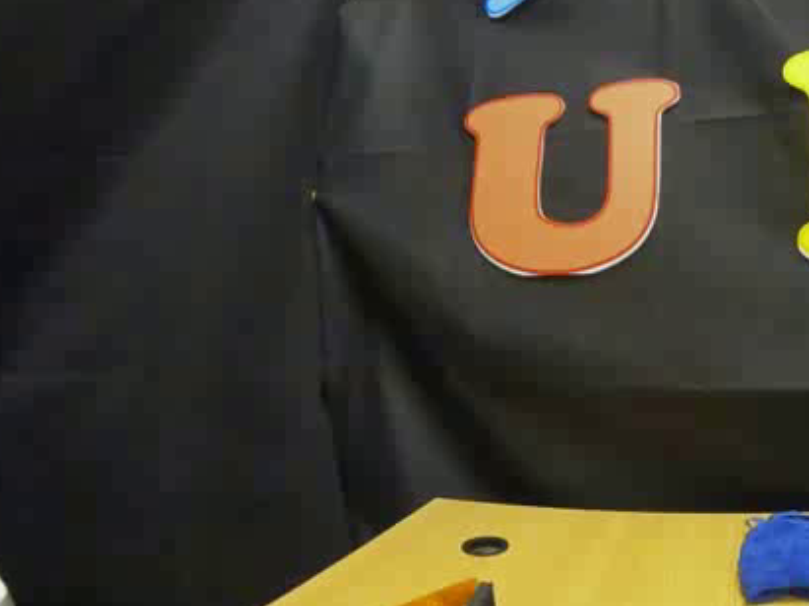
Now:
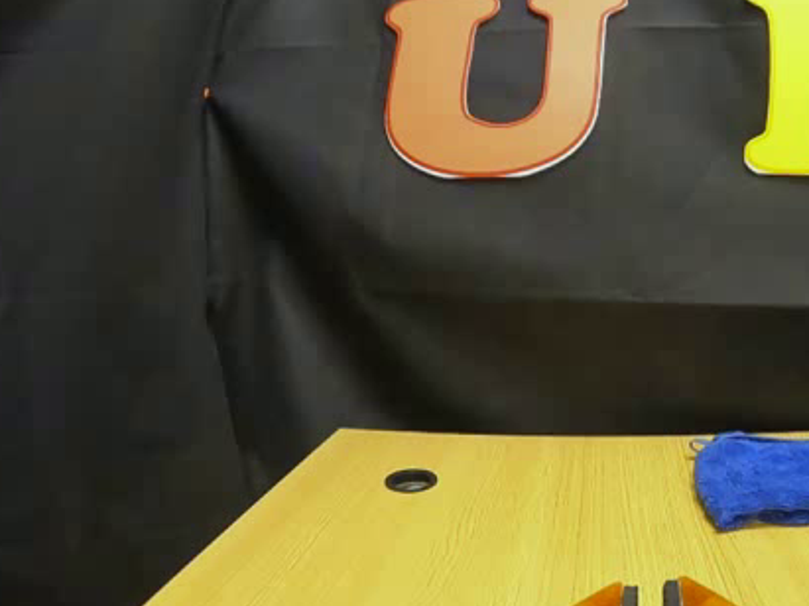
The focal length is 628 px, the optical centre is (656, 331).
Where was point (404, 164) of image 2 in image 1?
[488, 263]
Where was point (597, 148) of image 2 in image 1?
[660, 242]
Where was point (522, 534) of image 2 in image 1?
[569, 599]
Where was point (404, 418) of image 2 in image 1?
[497, 491]
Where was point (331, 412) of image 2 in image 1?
[433, 484]
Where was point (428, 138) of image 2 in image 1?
[508, 239]
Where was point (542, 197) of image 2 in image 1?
[613, 292]
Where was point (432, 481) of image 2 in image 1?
[503, 546]
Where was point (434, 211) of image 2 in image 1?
[516, 307]
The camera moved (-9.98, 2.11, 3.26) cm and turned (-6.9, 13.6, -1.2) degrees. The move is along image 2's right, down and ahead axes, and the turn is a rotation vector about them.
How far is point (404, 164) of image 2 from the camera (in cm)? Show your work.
In image 1: (488, 263)
Lens distortion: too large to triangulate
Depth by eye: about 67.8 cm
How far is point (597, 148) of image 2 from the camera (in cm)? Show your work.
In image 1: (660, 242)
Lens distortion: too large to triangulate
Depth by eye: about 68.0 cm
